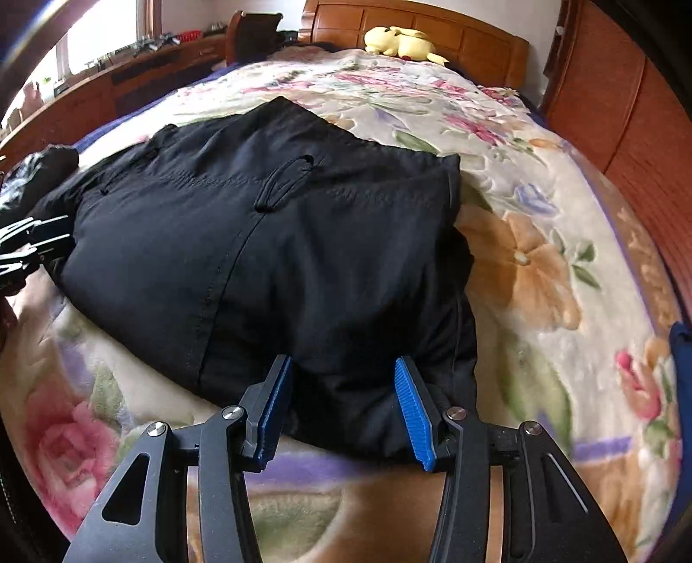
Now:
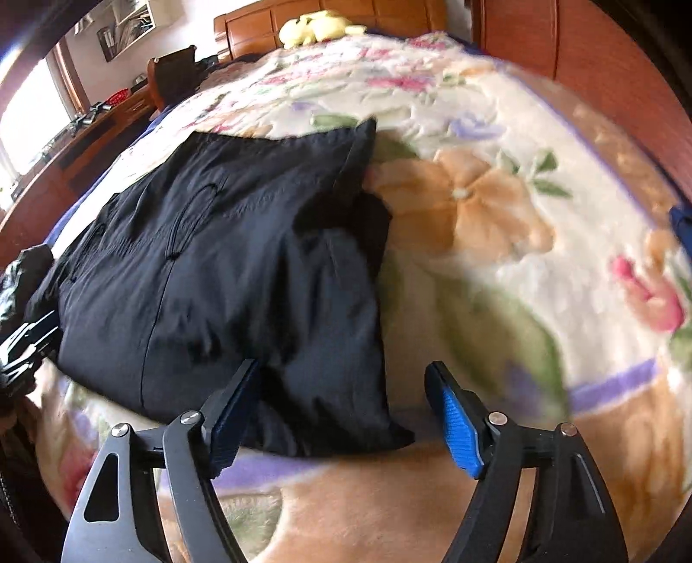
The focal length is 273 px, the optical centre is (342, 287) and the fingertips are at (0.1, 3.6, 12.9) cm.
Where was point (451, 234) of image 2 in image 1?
[511, 292]
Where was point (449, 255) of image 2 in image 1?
[508, 310]
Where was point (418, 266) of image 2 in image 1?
[486, 311]
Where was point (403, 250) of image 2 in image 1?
[475, 293]
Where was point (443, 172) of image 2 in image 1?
[510, 233]
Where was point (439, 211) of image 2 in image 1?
[504, 267]
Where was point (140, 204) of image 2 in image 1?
[211, 144]
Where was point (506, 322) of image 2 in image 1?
[541, 378]
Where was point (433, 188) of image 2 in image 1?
[501, 245]
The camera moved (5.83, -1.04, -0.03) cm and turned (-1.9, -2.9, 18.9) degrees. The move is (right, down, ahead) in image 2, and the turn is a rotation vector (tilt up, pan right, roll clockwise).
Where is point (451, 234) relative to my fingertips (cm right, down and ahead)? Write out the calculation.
Same point in image 1: (511, 292)
Lens distortion: too large to triangulate
Depth by eye ~ 17.9 cm
Right of the camera ~ 7.6 cm
Down from the camera ~ -3.7 cm
From the fingertips = (right, down, depth) - fingertips = (7.6, -3.7, 17.9) - (0.1, 3.6, 12.9) = (7.5, -7.3, 5.0) cm
If I closed now, would that point be between the fingertips? no
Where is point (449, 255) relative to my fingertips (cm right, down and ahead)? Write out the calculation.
Same point in image 1: (508, 310)
Lens distortion: too large to triangulate
Depth by eye ~ 17.0 cm
Right of the camera ~ 7.1 cm
Down from the camera ~ -2.1 cm
From the fingertips = (right, down, depth) - fingertips = (7.1, -2.1, 17.0) - (0.1, 3.6, 12.9) = (7.0, -5.7, 4.1) cm
If I closed now, would that point be between the fingertips? no
